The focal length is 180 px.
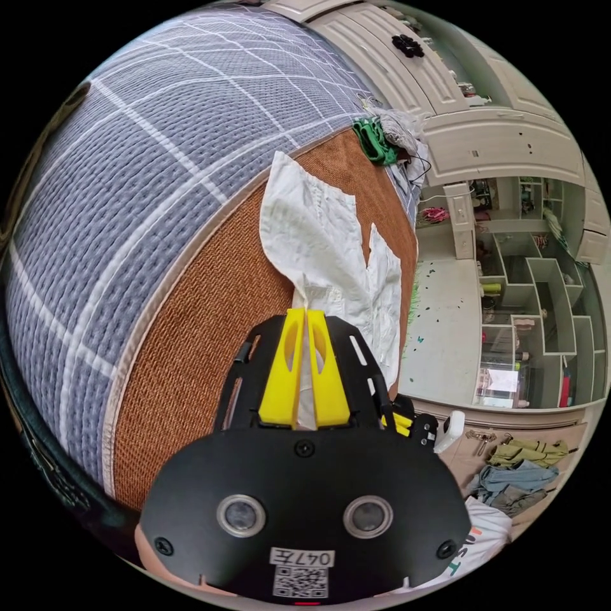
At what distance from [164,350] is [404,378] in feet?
6.262

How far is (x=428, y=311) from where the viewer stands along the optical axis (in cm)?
172.5

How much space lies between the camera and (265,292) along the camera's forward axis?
0.783ft

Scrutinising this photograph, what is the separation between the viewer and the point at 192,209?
159mm

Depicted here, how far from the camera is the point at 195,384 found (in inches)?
6.63

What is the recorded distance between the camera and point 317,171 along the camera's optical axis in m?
0.313

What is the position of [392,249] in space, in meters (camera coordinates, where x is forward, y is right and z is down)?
(0.605, 0.318, -0.233)

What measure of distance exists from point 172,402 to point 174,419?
0.070 feet

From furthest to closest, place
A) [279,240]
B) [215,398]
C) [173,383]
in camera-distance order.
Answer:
[279,240] > [215,398] > [173,383]

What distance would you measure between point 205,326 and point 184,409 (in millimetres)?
100

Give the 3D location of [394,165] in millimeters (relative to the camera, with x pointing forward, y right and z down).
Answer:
(685, 460, -770)

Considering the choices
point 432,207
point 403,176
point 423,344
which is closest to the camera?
point 403,176

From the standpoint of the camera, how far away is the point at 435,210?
1.235m

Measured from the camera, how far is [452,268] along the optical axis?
1715 mm

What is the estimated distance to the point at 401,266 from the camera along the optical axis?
2.229ft

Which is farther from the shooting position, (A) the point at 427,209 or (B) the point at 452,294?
(B) the point at 452,294

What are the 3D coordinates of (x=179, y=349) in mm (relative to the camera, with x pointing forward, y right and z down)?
(159, -136, 41)

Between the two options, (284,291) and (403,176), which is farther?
(403,176)

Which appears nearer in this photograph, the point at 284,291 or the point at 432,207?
the point at 284,291

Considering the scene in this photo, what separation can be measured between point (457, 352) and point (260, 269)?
1899 mm

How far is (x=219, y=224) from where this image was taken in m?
0.184

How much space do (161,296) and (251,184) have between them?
0.189m

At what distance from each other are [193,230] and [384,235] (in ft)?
1.902
